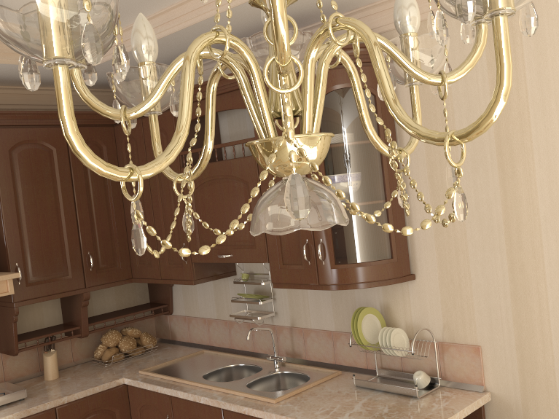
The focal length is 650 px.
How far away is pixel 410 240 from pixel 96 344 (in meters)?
2.21

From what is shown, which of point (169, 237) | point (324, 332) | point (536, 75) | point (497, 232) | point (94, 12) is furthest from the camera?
point (324, 332)

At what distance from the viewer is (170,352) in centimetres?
396

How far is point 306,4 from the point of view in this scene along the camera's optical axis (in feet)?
8.82

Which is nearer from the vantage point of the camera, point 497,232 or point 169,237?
point 169,237

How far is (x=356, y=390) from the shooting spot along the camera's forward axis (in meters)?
2.82

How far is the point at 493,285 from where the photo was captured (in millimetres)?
2552

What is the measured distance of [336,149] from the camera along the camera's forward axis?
2.73 m

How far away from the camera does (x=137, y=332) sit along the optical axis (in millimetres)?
3979

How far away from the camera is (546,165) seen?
235cm

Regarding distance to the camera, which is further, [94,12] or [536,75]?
[536,75]

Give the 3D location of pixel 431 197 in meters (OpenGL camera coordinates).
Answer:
(0.64, 0.05, -2.71)

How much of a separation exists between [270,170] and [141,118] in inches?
125

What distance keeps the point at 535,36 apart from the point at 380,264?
1078 millimetres

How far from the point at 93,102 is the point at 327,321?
2.69m

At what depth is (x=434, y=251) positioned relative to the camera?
8.95 ft

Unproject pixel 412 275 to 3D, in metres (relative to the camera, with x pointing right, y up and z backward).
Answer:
(0.58, -0.29, -2.80)

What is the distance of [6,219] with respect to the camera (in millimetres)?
3408

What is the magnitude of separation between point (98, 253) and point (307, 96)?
11.0ft

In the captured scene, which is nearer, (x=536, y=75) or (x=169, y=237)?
(x=169, y=237)

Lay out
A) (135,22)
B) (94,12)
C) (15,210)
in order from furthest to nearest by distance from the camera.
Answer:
(15,210) → (135,22) → (94,12)

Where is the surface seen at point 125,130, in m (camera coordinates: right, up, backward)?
(-0.15, 0.08, -0.64)

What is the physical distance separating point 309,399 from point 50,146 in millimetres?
1986
